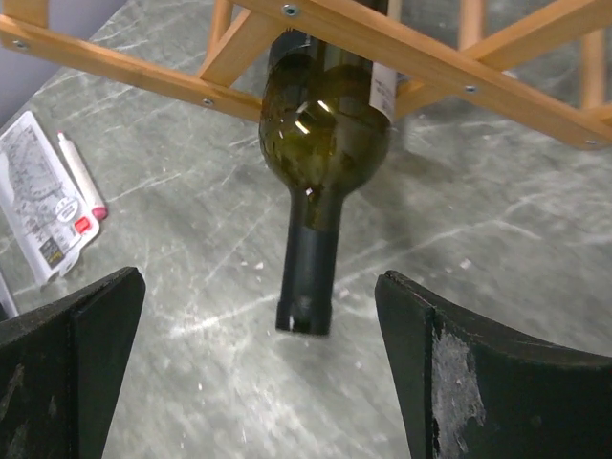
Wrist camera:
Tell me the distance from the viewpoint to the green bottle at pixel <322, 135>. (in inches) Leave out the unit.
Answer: 8.5
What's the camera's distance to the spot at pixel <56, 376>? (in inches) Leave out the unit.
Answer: 3.5
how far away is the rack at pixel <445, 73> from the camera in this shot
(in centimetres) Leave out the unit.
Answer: 20.4
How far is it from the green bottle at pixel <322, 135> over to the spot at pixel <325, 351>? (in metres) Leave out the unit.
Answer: 0.154
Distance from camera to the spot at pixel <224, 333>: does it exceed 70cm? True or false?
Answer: false
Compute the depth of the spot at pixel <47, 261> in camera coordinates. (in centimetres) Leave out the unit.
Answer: 36.3
